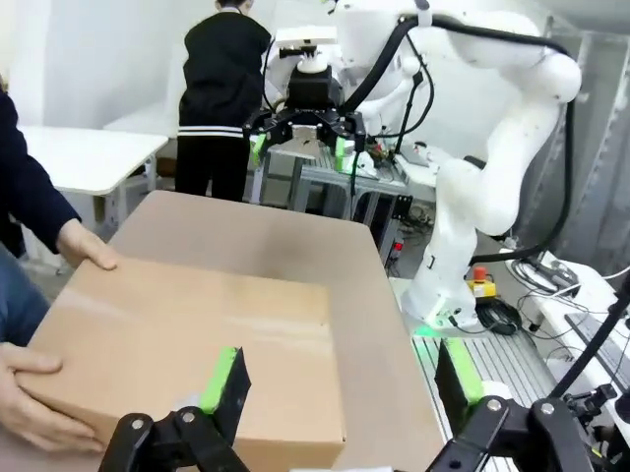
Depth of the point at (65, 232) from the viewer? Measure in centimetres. ~42.3 cm
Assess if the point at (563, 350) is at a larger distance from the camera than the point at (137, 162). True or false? False
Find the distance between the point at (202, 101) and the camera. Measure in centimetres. ~131.7 cm
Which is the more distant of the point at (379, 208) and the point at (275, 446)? The point at (379, 208)
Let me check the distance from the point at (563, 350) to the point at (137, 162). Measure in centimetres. ~136.8 cm
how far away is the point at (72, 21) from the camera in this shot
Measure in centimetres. ~118.3 cm
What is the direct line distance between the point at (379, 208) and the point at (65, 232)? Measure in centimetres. ~212.8 cm
